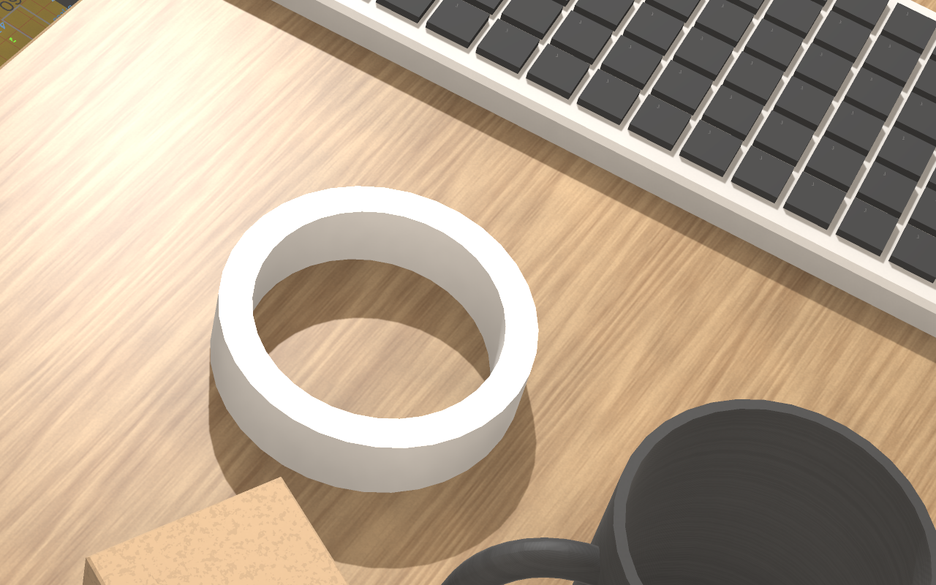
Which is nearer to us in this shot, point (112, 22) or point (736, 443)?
point (736, 443)

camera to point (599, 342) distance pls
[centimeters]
72.9

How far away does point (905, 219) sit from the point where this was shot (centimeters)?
76.7

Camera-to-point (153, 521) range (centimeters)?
66.1

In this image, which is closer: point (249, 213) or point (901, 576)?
point (901, 576)

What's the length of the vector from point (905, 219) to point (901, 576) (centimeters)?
19.8

